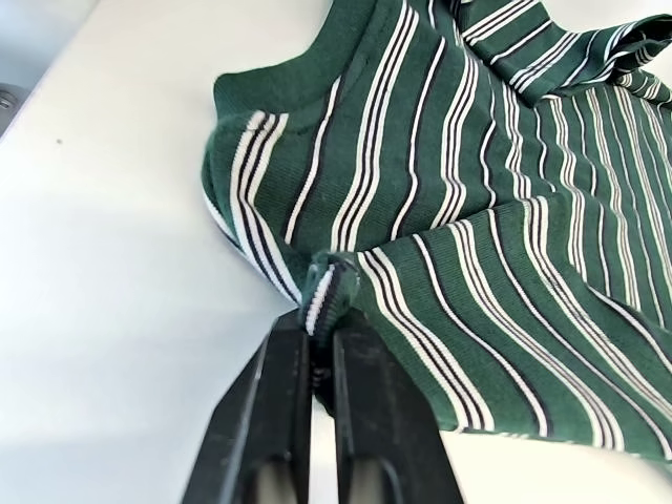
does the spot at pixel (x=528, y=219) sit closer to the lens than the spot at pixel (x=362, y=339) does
no

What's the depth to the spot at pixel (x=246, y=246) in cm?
10.2 centimeters

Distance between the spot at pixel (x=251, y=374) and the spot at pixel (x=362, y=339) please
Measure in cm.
2.5 centimeters

